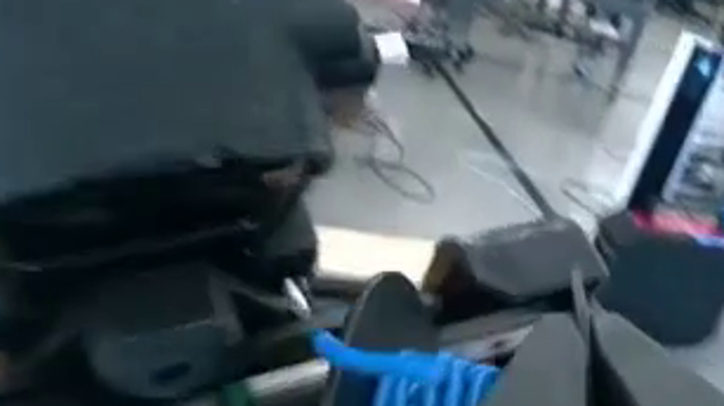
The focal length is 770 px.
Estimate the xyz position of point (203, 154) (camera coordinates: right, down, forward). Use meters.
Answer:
(-0.024, -0.008, 0.126)

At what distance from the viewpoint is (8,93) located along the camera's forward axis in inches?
4.82

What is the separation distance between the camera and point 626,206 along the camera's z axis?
2.40 m

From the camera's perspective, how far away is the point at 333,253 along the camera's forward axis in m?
0.75

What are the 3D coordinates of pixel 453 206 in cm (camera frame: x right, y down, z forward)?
(35.9, 1.2, 288.8)

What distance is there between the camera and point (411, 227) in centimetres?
264.8

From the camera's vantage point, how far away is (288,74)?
132 mm

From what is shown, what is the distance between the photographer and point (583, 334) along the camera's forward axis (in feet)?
0.30

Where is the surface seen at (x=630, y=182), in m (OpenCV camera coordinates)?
(0.903, -0.070, 2.441)

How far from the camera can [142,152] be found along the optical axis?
4.88 inches

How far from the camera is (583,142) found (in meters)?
3.96

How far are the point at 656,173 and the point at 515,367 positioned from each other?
2.51 m

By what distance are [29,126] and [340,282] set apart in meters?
0.58

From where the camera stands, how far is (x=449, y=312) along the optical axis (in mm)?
189
